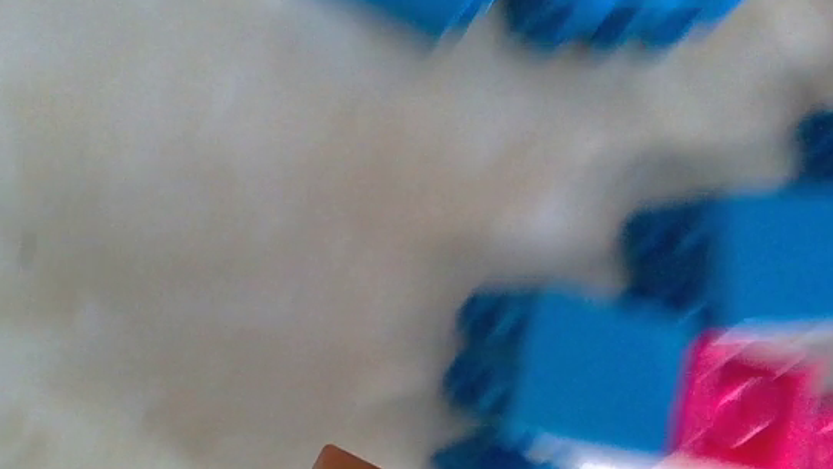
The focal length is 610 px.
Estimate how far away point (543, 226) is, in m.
0.158
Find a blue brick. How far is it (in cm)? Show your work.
Position in the image: (752, 257)
Opposite edges: (742, 195), (751, 323)
Apparent span = sqrt((751 - 742)**2 + (323 - 195)**2) = 128 px
True span ~ 2.9 cm
Depth = focal length * true span / apparent span = 610 * 2.9 / 128 = 13.8 cm
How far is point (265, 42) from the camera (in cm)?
14.1
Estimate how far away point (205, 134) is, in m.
0.139
